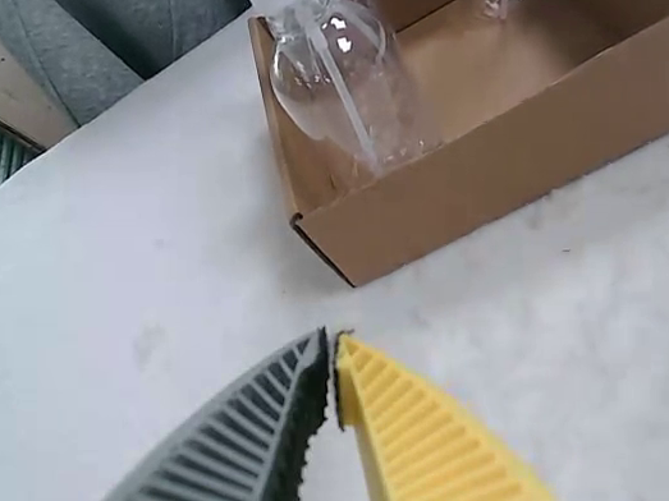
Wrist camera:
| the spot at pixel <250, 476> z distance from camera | 8.9cm. |
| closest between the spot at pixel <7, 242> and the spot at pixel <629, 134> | The spot at pixel <629, 134>. |
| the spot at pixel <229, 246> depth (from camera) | 30.9cm. |
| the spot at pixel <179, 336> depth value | 28.6cm. |
